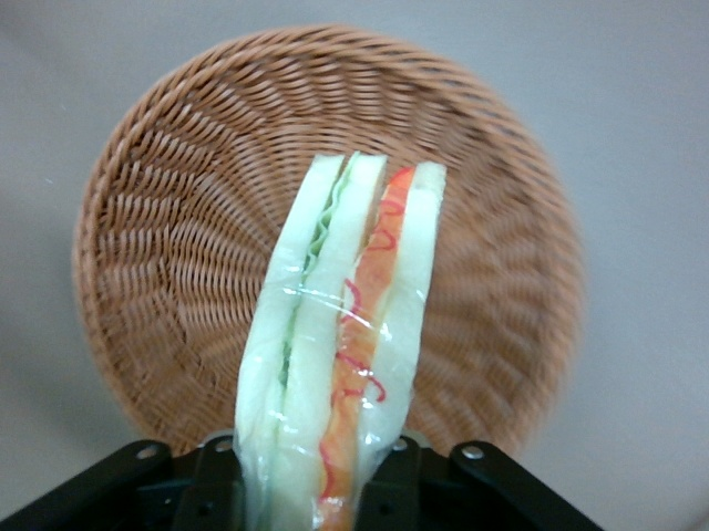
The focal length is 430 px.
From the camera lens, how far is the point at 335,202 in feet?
0.462

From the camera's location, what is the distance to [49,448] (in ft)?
1.144

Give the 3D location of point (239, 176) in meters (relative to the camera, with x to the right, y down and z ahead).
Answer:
(-0.076, -0.061, 0.278)

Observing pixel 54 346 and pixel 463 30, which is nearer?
pixel 463 30

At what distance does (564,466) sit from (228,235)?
0.944ft

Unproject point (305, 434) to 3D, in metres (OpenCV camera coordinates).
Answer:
(-0.013, 0.041, 0.109)

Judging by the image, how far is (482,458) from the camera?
107mm

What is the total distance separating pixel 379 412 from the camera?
113mm

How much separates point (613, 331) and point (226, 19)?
32.5 centimetres

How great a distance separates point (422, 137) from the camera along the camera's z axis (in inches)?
9.96

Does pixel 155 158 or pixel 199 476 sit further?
pixel 155 158

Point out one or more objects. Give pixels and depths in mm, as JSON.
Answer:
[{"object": "sandwich", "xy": [342, 353], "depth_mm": 118}, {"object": "reddish-brown wicker basket", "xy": [166, 254], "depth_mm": 294}]

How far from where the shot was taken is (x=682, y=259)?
27.3 cm

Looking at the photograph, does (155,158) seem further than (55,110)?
No

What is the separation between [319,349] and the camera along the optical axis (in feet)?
0.388

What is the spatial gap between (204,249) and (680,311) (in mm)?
317

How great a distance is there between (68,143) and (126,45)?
7.9 centimetres

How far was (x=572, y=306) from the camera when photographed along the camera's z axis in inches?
8.87
